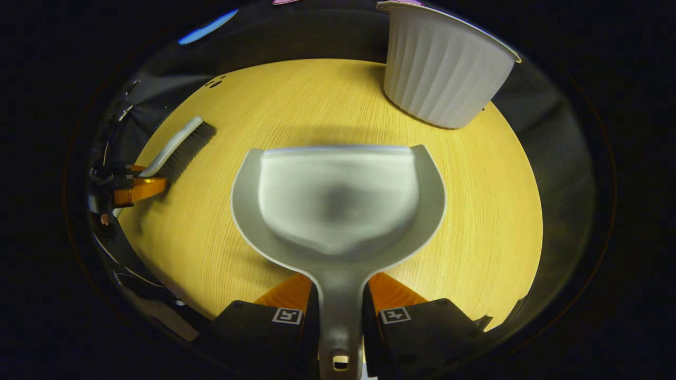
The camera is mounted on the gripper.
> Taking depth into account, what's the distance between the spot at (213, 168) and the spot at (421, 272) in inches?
My estimate is 11.4 inches.
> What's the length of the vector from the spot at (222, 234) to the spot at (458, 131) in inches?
My estimate is 14.2 inches.
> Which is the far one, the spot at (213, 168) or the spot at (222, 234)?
The farther one is the spot at (213, 168).
